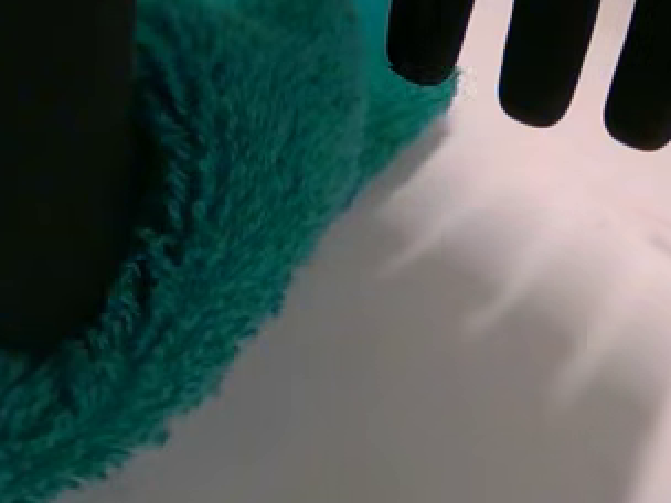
Is the camera closer to the point at [173, 464] than to the point at [325, 287]?
A) Yes
B) No
A
What's the camera's distance to the point at [533, 221]?
A) 47 cm
B) 23 cm
B
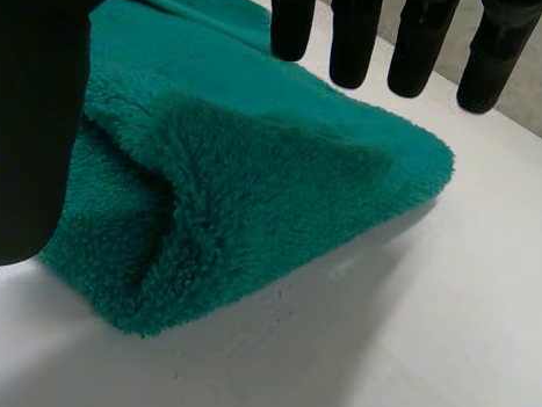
Is the camera closer to the point at [78, 300] than to the point at [342, 52]?
A) No
B) Yes
B
What's the camera's distance to the point at [482, 313]?
A) 20 cm
B) 37 cm
A
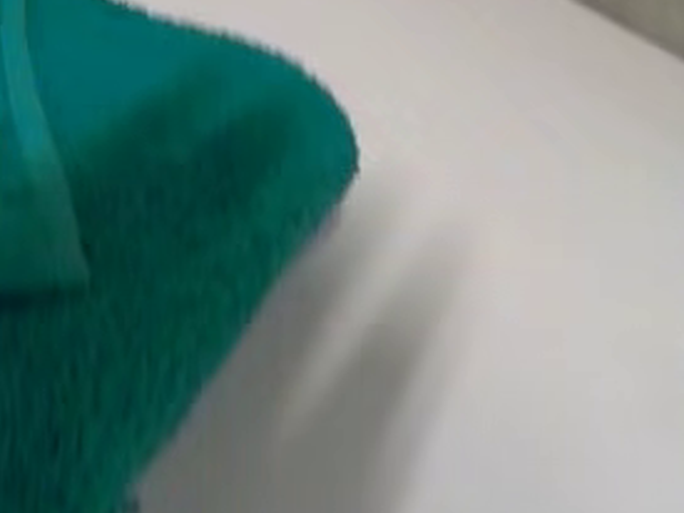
Is the camera closer to the point at [476, 190] than to the point at [242, 369]?
A) No
B) Yes
A
What's the camera's distance to the point at [269, 442]?
A) 21 cm
B) 37 cm
A
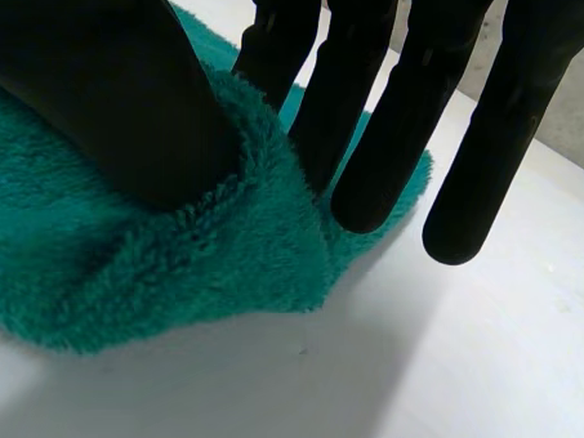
Is the camera closer to the point at [468, 416] than to the point at [227, 430]?
A) No
B) Yes
A
What's the camera's distance to the point at [580, 89]?
A) 57 cm
B) 101 cm
A
